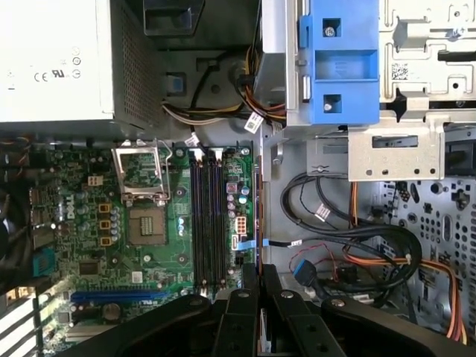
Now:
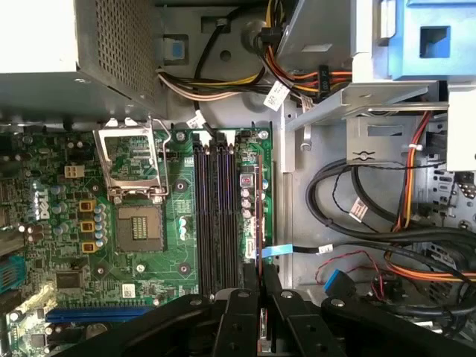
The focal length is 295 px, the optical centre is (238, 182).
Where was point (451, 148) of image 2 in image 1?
[350, 167]
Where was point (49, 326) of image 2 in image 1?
[73, 305]
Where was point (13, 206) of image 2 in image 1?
[46, 208]
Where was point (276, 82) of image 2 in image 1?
[253, 112]
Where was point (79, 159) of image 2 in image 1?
[99, 170]
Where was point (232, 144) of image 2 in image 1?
[219, 159]
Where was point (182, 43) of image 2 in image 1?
[181, 79]
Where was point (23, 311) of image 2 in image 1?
[52, 294]
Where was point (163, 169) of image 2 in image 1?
[166, 179]
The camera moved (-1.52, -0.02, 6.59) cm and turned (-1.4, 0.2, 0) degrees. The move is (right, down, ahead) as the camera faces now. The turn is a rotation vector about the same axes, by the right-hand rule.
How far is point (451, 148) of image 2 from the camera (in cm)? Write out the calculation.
In image 1: (350, 167)
Lens distortion: small
Corrected for the turn = (350, 167) rotated by (1.4, -0.2, 0) degrees = (349, 160)
Shift in x = 349 − 451 = -102 px
Pixels from centre = 349 − 238 = 111 px
Depth = (focal length × move right − pixels from centre × move ahead) ÷ shift = (295 × (-1.52) − 111 × 6.59) ÷ (-102) = (-448.4 − 731.49) ÷ (-102) = -1179.89 ÷ (-102) = 11.6 cm
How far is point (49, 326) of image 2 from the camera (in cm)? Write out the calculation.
In image 1: (73, 305)
Lens distortion: small
Corrected for the turn = (73, 305) rotated by (1.4, -0.2, 0) degrees = (73, 297)
Shift in y = 297 − 326 = -29 px
Pixels from centre = 297 − 182 = 115 px
Depth = (focal length × move down − pixels from centre × move ahead) ÷ shift = (295 × (-0.02) − 115 × 6.59) ÷ (-29) = (-5.9 − 757.85) ÷ (-29) = -763.75 ÷ (-29) = 26.3 cm
